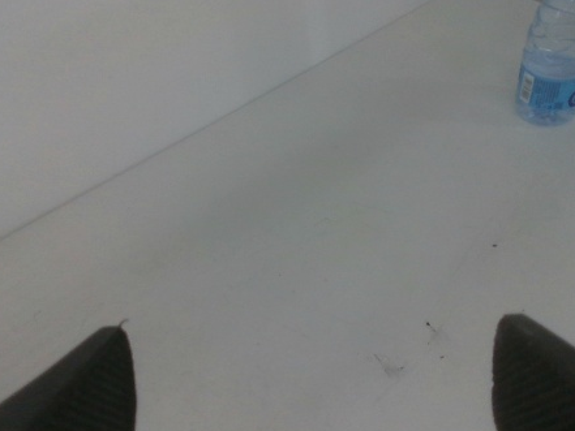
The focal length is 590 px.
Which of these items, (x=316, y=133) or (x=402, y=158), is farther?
(x=316, y=133)

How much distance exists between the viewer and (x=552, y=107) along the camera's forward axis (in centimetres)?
58.5

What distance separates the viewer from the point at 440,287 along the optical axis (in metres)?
0.49

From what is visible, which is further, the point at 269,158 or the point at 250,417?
the point at 269,158

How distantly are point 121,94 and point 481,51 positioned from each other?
1.387 feet

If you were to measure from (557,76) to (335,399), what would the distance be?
14.48 inches

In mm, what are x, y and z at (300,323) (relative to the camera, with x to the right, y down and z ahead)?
(11, 90, 492)

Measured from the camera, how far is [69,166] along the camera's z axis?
61.8 centimetres

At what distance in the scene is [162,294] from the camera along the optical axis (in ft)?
1.76

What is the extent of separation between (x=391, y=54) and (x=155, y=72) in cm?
29.6

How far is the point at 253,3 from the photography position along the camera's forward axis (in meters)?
0.64

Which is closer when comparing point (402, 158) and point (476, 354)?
point (476, 354)

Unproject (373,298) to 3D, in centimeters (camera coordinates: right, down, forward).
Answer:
(7.3, 7.1, 49.8)

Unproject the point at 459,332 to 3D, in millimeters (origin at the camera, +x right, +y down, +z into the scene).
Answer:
(136, 93, 464)

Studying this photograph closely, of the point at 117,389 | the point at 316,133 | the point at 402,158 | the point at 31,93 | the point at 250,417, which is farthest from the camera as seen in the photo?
the point at 316,133

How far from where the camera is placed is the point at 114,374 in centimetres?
10.5

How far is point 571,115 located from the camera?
1.960 feet

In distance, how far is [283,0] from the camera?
0.66 m

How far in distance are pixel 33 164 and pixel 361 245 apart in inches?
13.12

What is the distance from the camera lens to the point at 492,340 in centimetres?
45.5

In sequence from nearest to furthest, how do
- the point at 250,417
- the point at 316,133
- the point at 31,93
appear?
the point at 250,417, the point at 31,93, the point at 316,133

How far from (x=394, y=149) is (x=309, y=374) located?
26.7 cm

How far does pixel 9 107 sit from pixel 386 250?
0.37 m
